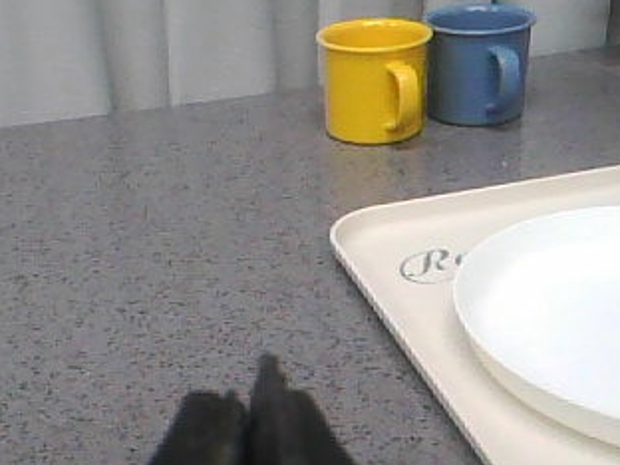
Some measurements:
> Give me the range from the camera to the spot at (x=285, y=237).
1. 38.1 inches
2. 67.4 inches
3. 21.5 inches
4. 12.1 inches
3
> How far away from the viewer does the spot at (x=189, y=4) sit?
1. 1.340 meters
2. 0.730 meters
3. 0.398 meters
2
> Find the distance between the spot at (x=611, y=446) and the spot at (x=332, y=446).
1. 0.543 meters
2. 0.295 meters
2
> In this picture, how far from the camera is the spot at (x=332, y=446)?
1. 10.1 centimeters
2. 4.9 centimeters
1
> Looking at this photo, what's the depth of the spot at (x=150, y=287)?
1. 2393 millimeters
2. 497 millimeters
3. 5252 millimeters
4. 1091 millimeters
2
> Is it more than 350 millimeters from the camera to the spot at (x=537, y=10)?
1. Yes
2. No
1
